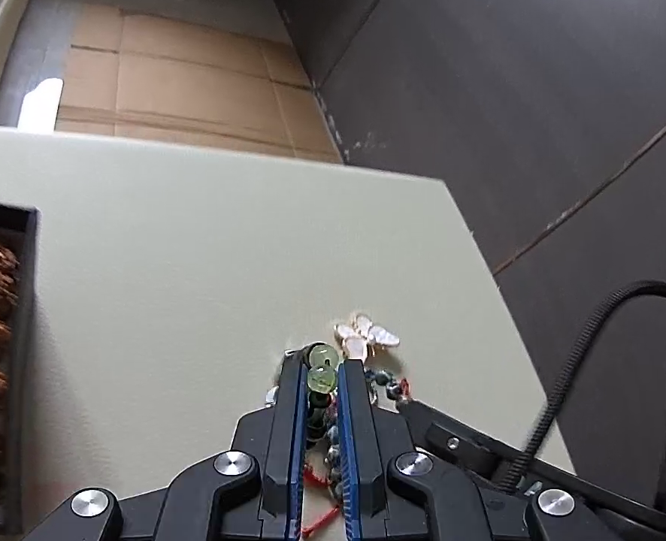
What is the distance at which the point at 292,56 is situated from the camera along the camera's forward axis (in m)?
1.309

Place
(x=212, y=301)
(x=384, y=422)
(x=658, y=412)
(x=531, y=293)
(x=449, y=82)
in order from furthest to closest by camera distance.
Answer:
(x=449, y=82), (x=531, y=293), (x=658, y=412), (x=212, y=301), (x=384, y=422)

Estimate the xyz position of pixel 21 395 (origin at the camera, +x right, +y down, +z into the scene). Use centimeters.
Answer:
(-12.8, 5.3, 15.5)

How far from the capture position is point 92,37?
0.924 m

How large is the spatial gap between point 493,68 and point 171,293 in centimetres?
75.4

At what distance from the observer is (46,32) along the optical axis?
85.3 cm

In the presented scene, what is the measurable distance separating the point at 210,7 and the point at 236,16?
9.2 cm

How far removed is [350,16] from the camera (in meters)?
1.108

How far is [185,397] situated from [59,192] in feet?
0.421

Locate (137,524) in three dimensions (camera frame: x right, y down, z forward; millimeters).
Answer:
(-33, 44, 66)

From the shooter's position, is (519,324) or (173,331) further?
(519,324)

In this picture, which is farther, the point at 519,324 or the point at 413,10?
the point at 413,10

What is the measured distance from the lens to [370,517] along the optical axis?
7.2 cm

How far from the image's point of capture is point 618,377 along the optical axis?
57.2 centimetres

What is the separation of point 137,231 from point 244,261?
6.2 cm

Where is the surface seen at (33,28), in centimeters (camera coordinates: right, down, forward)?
(-72.7, -58.5, 83.8)

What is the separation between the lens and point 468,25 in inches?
31.27

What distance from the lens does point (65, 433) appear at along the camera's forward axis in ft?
0.525

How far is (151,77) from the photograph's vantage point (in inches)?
37.64

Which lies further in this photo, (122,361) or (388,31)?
(388,31)

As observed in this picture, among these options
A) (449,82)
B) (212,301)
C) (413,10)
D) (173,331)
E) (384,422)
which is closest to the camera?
(384,422)

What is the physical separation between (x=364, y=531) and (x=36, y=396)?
15.9cm

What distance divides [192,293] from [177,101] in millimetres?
867
